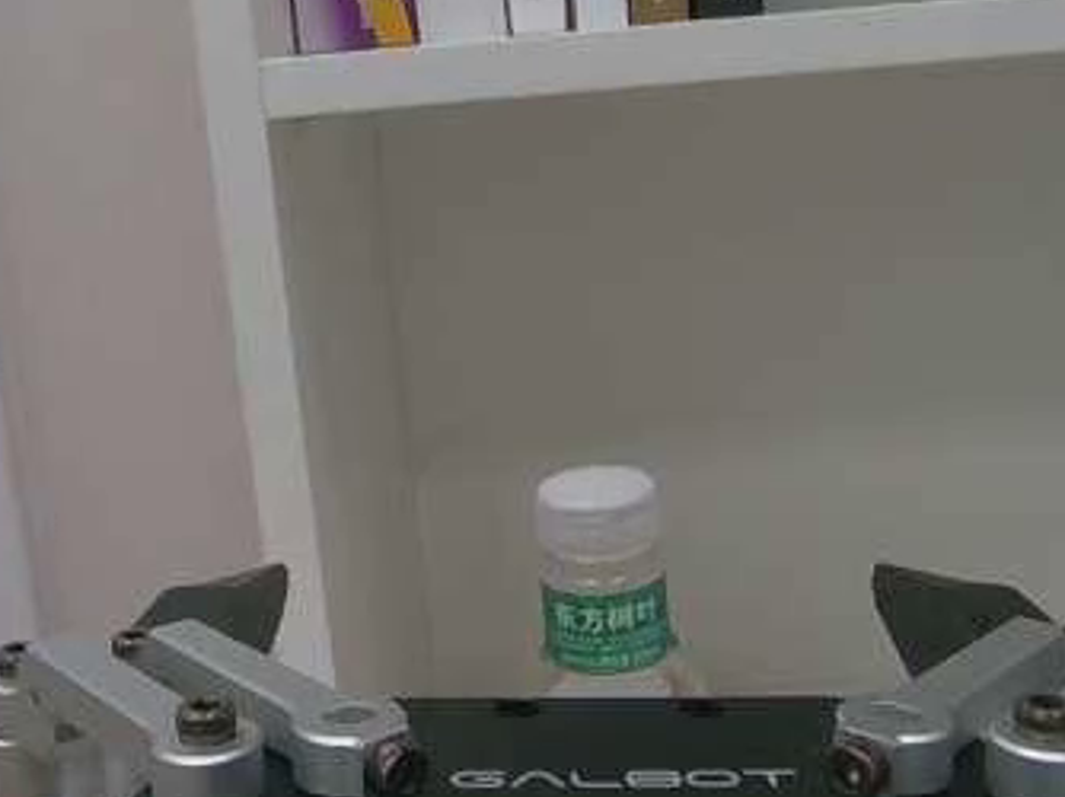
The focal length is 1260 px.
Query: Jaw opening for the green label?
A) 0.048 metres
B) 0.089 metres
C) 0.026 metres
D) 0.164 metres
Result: C) 0.026 metres
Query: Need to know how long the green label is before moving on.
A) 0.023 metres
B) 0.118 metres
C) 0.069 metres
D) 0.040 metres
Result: D) 0.040 metres
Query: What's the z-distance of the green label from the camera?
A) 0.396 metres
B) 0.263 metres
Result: A) 0.396 metres
